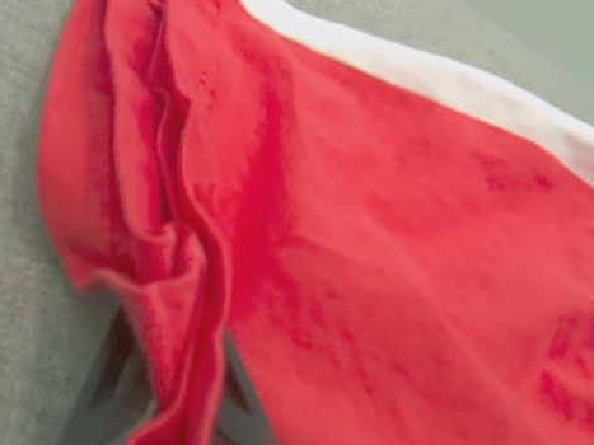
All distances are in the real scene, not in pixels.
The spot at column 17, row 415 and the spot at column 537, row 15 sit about 85.8 centimetres from each other.
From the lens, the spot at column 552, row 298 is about 15.6 centimetres away.
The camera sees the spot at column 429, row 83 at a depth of 18.9 centimetres.
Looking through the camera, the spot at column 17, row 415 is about 8.4 centimetres away.
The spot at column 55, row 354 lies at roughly 9.2 centimetres from the camera.
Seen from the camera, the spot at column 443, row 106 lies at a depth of 18.6 centimetres.
